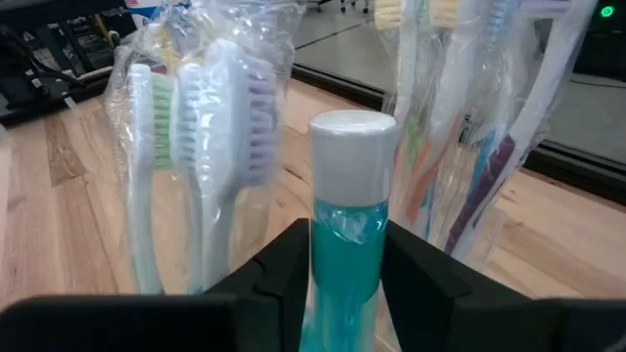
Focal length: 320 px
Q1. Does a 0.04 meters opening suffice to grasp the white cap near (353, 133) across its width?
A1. Yes

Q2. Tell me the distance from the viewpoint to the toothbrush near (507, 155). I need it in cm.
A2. 10.8 centimeters

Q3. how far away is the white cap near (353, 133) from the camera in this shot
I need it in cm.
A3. 7.4 centimeters

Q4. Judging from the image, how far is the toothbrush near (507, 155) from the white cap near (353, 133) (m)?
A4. 0.066 meters

